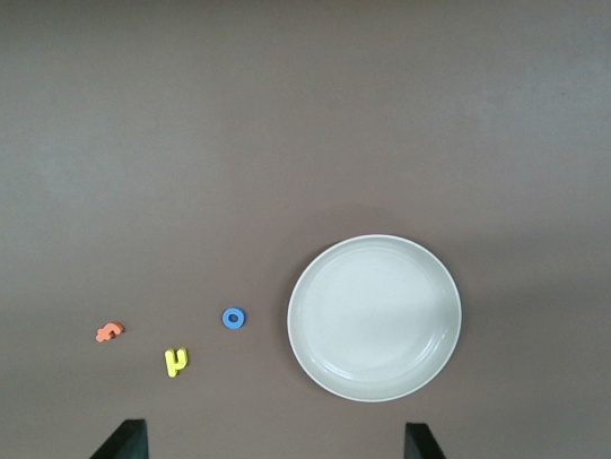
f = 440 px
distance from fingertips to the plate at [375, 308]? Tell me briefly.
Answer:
My estimate: 36.3 centimeters.
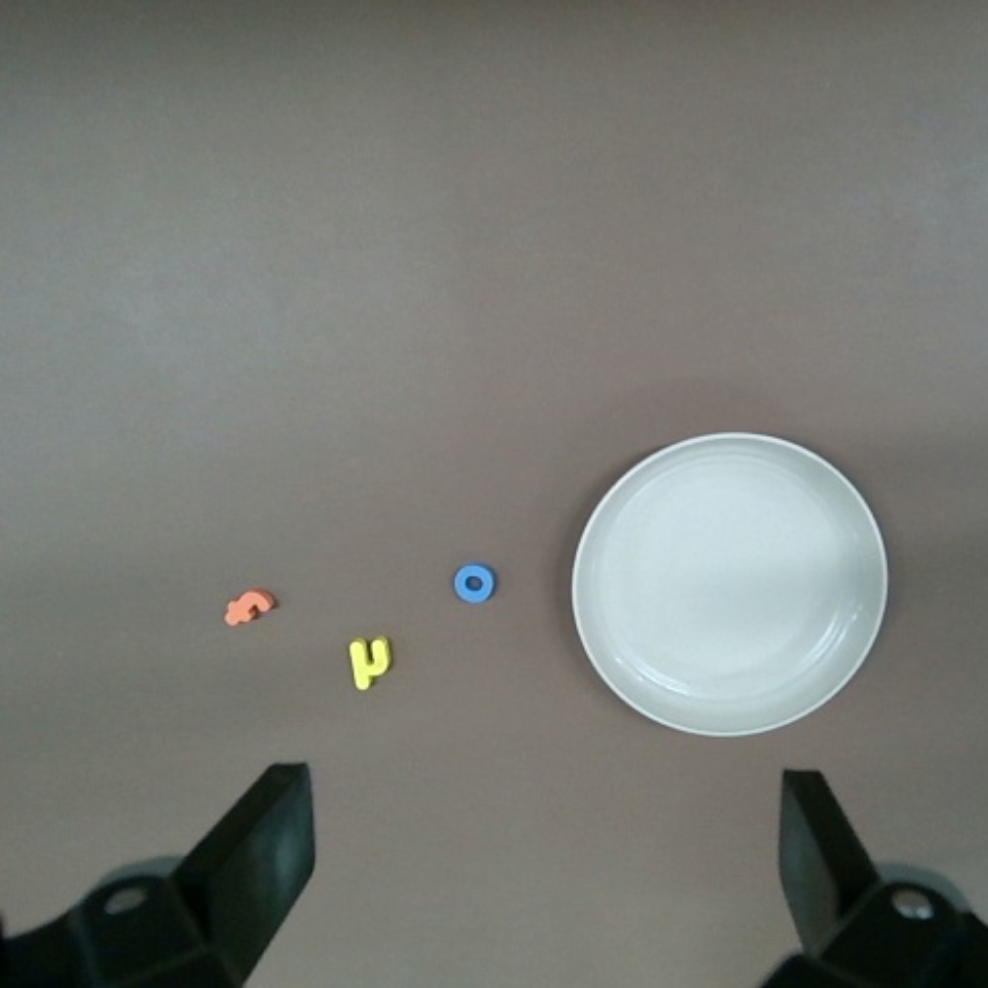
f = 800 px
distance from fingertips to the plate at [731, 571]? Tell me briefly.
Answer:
My estimate: 36.7 centimeters.
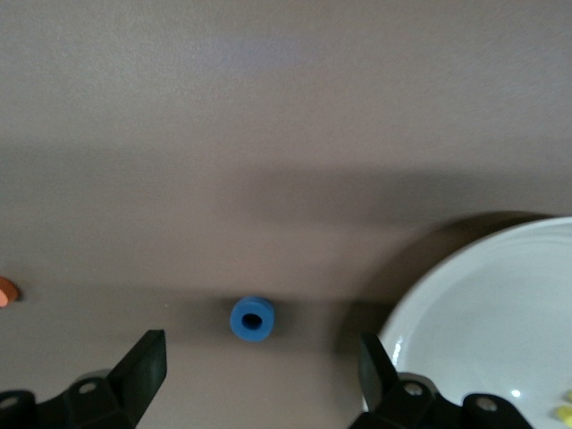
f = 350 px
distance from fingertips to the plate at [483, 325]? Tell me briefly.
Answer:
My estimate: 12.9 centimeters.
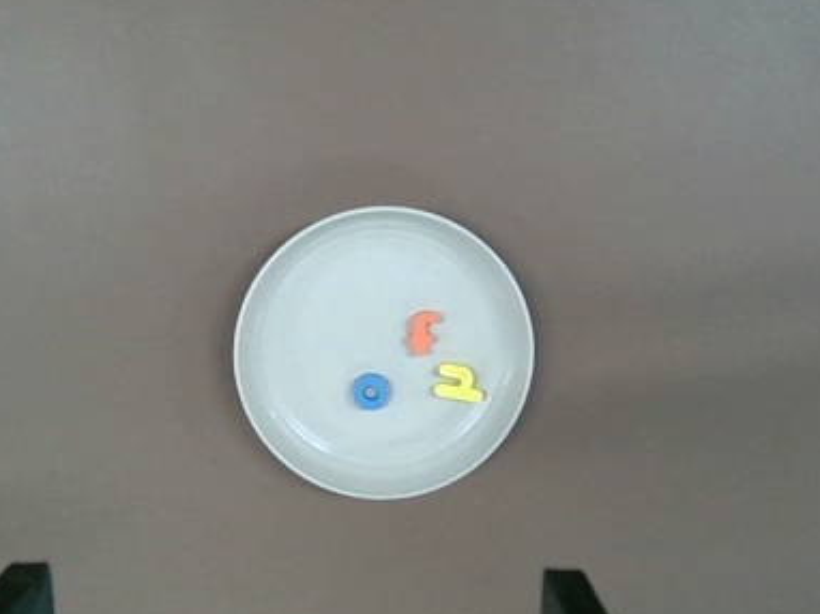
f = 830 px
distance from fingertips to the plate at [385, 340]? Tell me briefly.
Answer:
My estimate: 40.6 centimeters.
